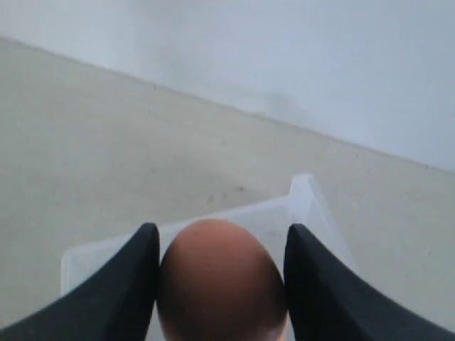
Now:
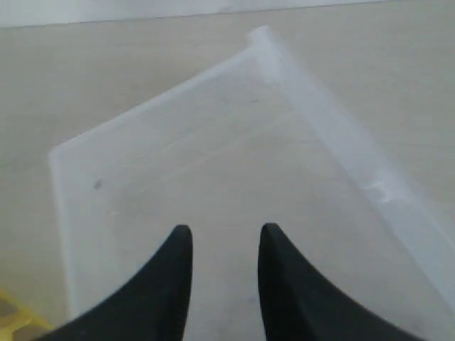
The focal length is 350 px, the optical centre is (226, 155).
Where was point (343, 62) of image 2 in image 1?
[363, 206]
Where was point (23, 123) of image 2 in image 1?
[28, 170]
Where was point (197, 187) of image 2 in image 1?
hidden
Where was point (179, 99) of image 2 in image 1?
[203, 195]
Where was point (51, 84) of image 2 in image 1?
[67, 133]
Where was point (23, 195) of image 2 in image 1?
[17, 261]
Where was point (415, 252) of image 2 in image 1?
out of view
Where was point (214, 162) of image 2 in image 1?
hidden
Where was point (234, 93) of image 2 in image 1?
[258, 206]
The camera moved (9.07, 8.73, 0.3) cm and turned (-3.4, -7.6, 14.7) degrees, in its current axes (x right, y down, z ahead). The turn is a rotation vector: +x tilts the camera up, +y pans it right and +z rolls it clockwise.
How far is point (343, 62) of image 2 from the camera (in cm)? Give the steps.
Same point in image 1: (363, 206)
Lens distortion: small
Without the rotation = (363, 206) rotated by (3.4, 7.6, -14.7) degrees = (425, 143)
Parallax in x = 425 - 343 = 82 px
Pixels from centre = 425 - 226 = 199 px
Depth = (focal length * move right - pixels from centre * move ahead) / parallax = (350 * 9.07 - 199 * 0.3) / 82 = (3174.5 - 59.7) / 82 = 3114.8 / 82 = 38.0 cm
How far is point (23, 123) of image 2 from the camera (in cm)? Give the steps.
Same point in image 1: (28, 170)
Lens distortion: small
Without the rotation = (28, 170) rotated by (3.4, 7.6, -14.7) degrees = (92, 190)
Parallax in x = 92 - 23 = 69 px
Pixels from centre = 92 - 226 = -134 px
Depth = (focal length * move right - pixels from centre * move ahead) / parallax = (350 * 9.07 - (-134) * 0.3) / 69 = (3174.5 - (-40.2)) / 69 = 3214.7 / 69 = 46.6 cm
